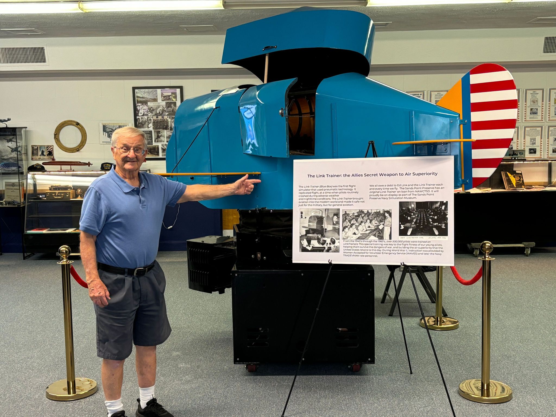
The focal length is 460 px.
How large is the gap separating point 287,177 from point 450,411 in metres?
1.66

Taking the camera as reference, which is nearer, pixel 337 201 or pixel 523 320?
pixel 337 201

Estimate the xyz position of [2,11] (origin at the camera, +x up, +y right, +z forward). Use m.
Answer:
(2.52, -3.52, 5.93)

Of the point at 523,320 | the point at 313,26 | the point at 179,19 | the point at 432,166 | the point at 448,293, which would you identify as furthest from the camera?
the point at 179,19

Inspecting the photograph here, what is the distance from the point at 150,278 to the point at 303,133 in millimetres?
1471

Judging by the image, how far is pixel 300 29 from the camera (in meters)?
3.11

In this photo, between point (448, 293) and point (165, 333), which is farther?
point (448, 293)

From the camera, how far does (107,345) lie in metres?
2.30

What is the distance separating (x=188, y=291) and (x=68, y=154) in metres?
3.87

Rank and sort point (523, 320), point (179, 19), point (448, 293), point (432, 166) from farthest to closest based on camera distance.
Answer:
point (179, 19) > point (448, 293) > point (523, 320) > point (432, 166)

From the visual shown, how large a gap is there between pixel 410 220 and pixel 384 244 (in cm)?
19

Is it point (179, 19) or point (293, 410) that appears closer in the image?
point (293, 410)

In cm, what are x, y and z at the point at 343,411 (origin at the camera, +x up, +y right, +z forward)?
(-113, 37, 259)

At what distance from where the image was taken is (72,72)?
7.39 m

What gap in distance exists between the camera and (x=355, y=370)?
3.04 metres

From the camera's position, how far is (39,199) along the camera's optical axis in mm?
6672

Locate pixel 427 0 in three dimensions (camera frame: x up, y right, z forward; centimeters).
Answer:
(255, 183, 568)

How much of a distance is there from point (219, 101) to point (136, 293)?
157 cm

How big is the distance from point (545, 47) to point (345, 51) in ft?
17.1

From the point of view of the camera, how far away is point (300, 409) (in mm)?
2627

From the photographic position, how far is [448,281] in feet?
17.6

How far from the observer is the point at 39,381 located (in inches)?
119

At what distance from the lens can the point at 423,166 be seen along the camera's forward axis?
247cm
